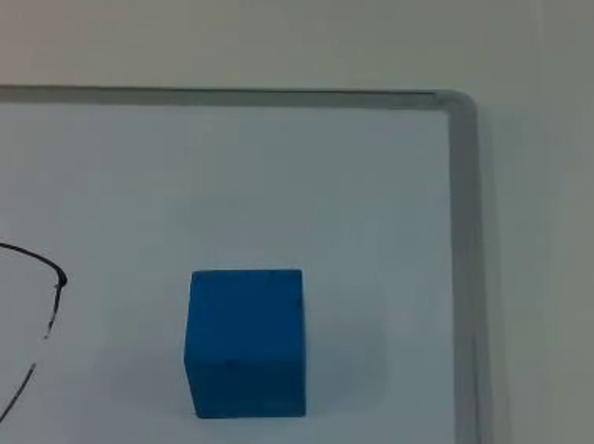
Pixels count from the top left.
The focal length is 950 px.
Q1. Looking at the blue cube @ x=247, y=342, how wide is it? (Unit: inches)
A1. Something like 1.9 in.

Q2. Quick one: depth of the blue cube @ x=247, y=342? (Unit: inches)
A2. The blue cube @ x=247, y=342 sits about 15.5 in away.

